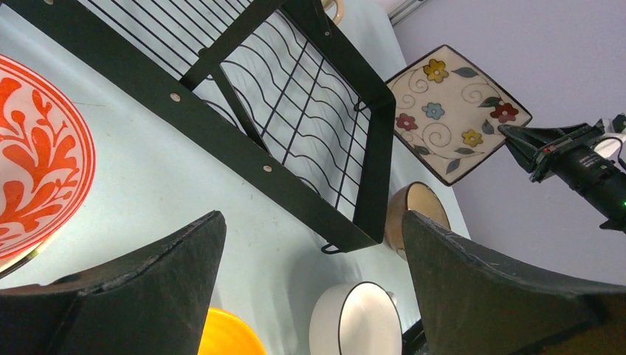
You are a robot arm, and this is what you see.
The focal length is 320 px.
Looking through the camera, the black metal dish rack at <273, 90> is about 0.391 metres away.
